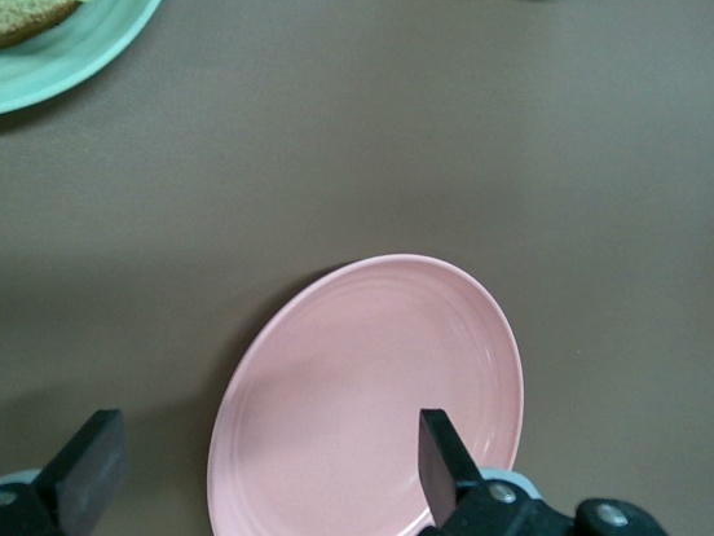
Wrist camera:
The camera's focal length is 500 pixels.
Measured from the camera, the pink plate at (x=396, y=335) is 11 inches away.
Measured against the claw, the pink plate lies right.
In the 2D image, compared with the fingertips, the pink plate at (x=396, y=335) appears higher.
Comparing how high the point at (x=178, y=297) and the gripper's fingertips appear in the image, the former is higher.
